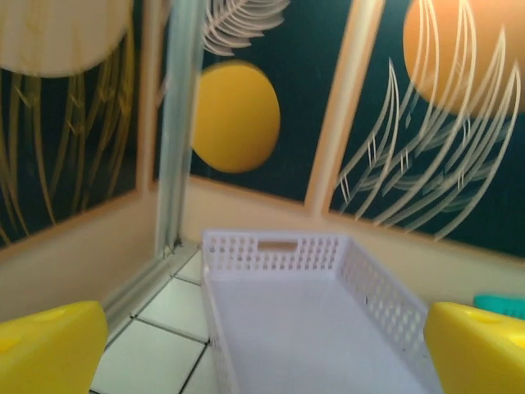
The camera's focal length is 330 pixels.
Q: How much should the end effector move right or left, up or down, and forward or back to get to the tile @ column 148, row 360?
A. 12.5 cm to the right, then 24.2 cm down, then 16.7 cm forward
B. 12.5 cm to the left, then 24.2 cm down, then 16.7 cm forward
C. 12.5 cm to the left, then 24.2 cm up, then 16.7 cm forward
D. 12.5 cm to the right, then 24.2 cm up, then 16.7 cm forward
A: B
Q: How far must the jaws travel forward to reach the level of the teal basket @ column 505, row 305?
A. 11.6 cm
B. 22.9 cm
A: B
Q: How far to the left or right of where the gripper is pointing is the teal basket @ column 505, row 305?
A. 29.9 cm to the right
B. 29.9 cm to the left
A: A
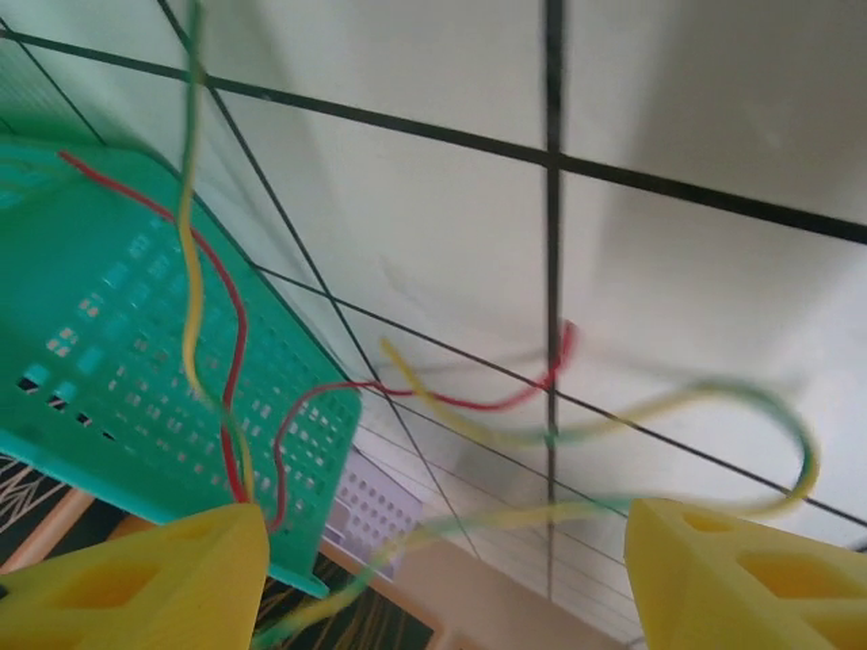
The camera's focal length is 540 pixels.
Q: How far must the jaws travel forward to reach the level of the teal basket @ column 100, row 409?
A. 4.7 cm
B. 11.6 cm
C. 3.0 cm
D. 7.4 cm
A: D
Q: How far to the left or right of where the gripper is pointing is the teal basket @ column 100, row 409?
A. 11.0 cm to the right
B. 11.0 cm to the left
A: B
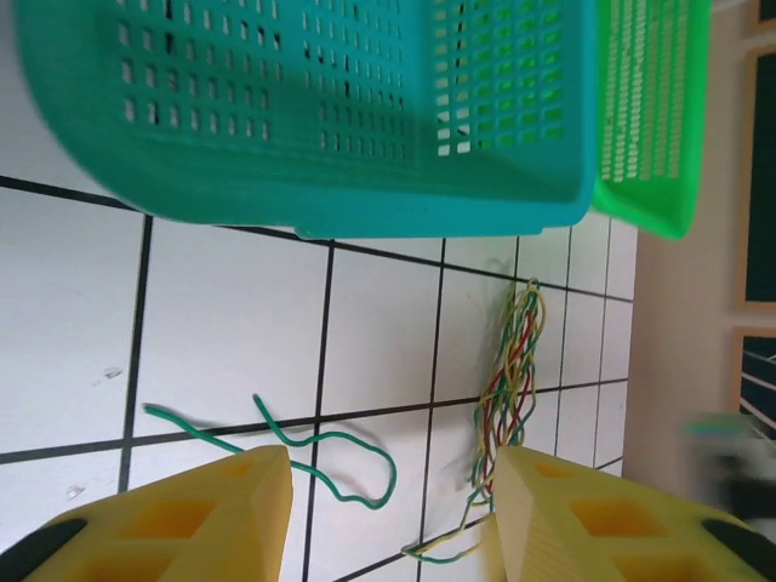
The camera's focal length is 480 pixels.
Q: How far must the jaws travel forward to reach the level of the tile @ column 68, row 254?
A. 14.5 cm
B. 10.3 cm
A: B
Q: How far to the left or right of where the gripper is pointing is the tile @ column 68, row 254?
A. 12.6 cm to the right
B. 12.6 cm to the left
A: B
